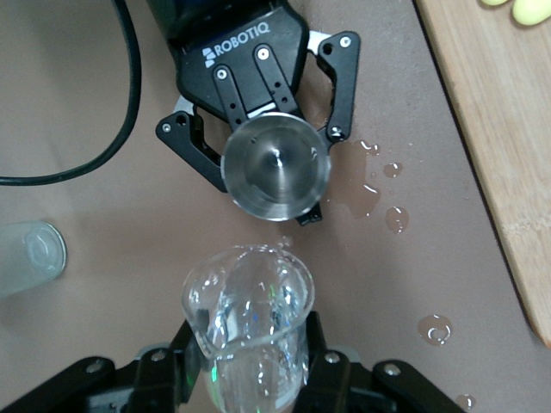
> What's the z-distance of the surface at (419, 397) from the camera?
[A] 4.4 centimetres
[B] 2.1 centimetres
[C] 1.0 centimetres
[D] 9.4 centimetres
[D] 9.4 centimetres
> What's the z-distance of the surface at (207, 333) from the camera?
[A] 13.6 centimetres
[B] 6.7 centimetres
[A] 13.6 centimetres
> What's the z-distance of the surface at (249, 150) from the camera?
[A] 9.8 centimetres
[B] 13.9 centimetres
[B] 13.9 centimetres
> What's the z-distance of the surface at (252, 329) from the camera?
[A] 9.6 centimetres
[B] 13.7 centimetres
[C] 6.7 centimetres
[B] 13.7 centimetres
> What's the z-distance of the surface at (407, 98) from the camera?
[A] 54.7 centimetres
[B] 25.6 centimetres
[B] 25.6 centimetres
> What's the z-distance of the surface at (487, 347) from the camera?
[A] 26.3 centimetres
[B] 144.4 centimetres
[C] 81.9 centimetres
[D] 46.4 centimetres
[A] 26.3 centimetres
